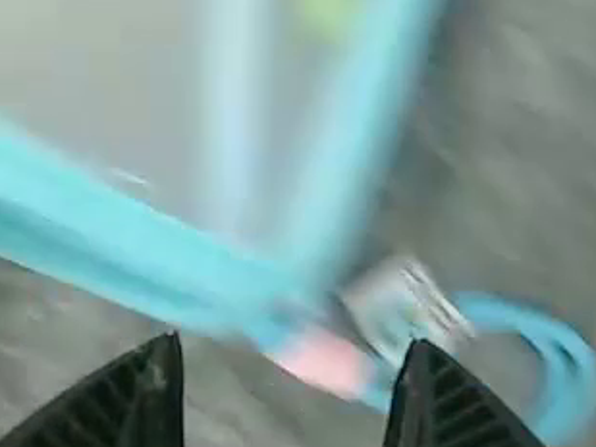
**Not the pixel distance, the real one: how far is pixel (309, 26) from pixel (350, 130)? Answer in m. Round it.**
0.03 m

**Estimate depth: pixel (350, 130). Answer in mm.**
About 212 mm from the camera.

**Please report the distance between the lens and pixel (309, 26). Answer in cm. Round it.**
Roughly 23 cm.

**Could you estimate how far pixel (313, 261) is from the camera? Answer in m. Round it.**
It's 0.20 m away.

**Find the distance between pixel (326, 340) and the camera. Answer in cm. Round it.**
Approximately 26 cm.

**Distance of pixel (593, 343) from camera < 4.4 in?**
No.

